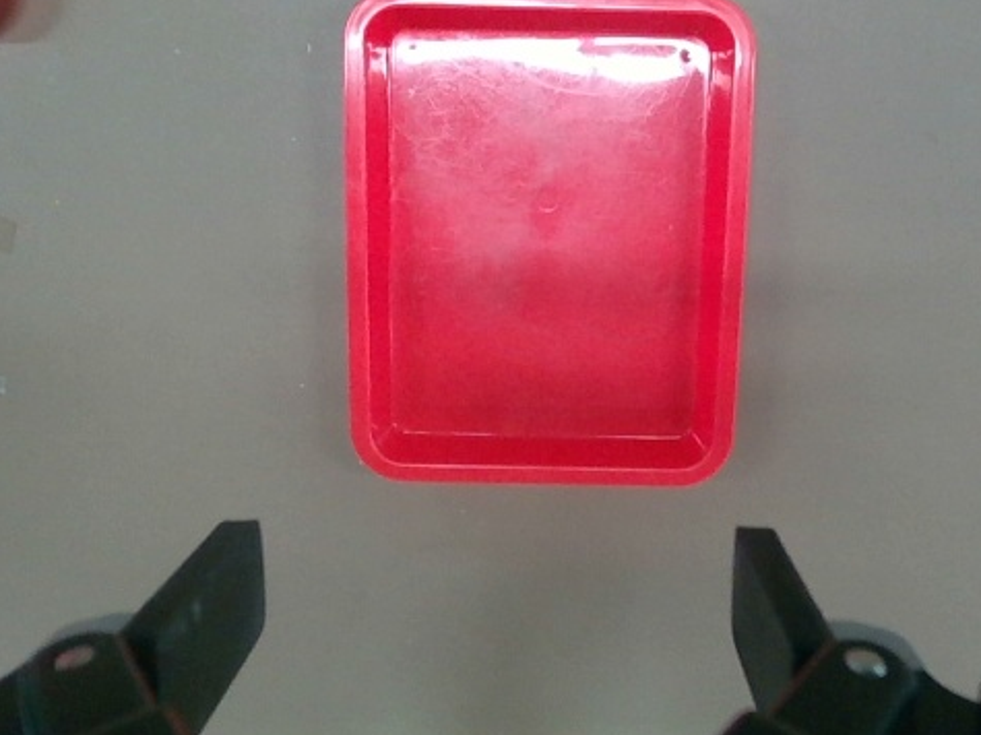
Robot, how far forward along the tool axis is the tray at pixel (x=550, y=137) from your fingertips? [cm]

40.0

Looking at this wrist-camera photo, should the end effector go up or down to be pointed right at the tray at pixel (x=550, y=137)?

up

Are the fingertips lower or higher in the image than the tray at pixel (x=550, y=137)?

lower

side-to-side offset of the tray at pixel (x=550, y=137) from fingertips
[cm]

right by 0.9

